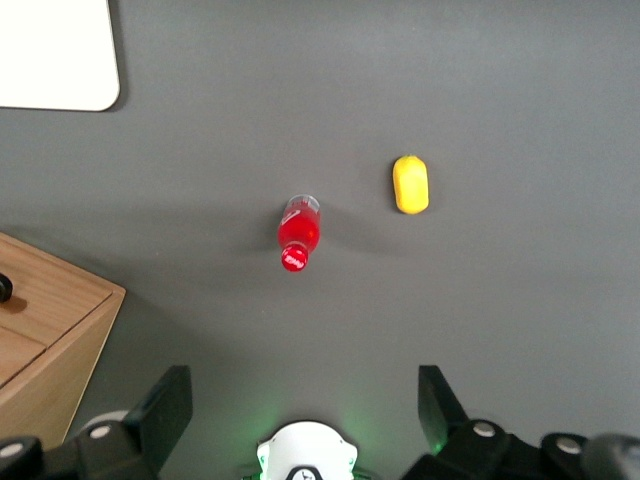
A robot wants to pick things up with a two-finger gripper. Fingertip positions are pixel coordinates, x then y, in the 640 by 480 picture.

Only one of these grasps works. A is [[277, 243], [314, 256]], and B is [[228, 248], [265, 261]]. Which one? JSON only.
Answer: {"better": "A", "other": "misses"}

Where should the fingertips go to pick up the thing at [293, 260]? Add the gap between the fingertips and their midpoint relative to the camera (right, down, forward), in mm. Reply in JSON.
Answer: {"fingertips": [[274, 250], [317, 249]], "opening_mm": 48, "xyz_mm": [-32, 11, 429]}

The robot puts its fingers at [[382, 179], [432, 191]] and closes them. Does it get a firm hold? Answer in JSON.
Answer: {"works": true}

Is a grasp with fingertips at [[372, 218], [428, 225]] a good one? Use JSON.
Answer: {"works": false, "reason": "misses"}

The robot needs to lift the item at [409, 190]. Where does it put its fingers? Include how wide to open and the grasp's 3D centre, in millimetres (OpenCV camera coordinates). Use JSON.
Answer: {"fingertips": [[385, 185], [429, 180]], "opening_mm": 62, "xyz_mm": [117, -81, 546]}

